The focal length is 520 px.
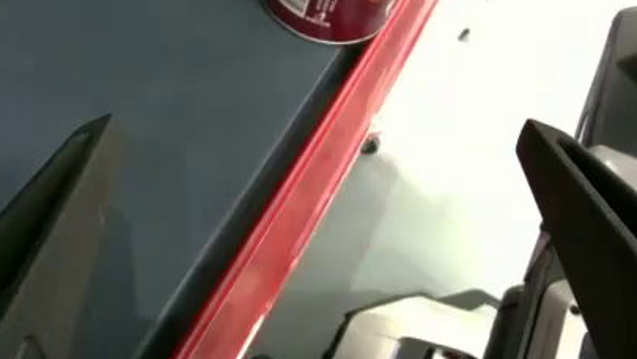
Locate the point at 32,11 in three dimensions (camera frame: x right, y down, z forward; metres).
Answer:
(-0.123, -0.072, 0.210)

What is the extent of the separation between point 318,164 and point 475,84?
1.41 meters

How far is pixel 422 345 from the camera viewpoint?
3.137ft

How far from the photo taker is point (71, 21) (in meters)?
0.21

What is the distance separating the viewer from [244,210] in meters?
0.19

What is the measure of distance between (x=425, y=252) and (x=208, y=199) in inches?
42.73

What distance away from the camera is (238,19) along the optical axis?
230 mm

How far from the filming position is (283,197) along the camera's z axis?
7.96 inches

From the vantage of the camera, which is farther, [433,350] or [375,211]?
[375,211]

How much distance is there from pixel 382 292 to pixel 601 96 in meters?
0.75

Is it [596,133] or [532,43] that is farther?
[532,43]

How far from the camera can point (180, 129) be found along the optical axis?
0.658 feet

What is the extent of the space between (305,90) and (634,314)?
0.507 ft

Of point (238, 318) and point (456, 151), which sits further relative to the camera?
point (456, 151)

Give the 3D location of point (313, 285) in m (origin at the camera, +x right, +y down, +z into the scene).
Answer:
(-0.013, 0.228, 1.122)

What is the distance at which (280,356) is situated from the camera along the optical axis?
1049 millimetres

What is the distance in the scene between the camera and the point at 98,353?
0.532 ft

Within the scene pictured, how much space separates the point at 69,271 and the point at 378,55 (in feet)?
0.62

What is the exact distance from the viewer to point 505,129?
146.2cm

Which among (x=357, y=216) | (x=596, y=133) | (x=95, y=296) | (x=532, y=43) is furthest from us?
(x=532, y=43)

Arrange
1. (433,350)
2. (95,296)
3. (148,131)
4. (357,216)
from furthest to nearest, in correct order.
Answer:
(357,216), (433,350), (148,131), (95,296)

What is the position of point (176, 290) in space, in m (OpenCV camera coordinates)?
(-0.049, 0.038, 0.175)

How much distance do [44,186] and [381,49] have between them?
18.9 centimetres
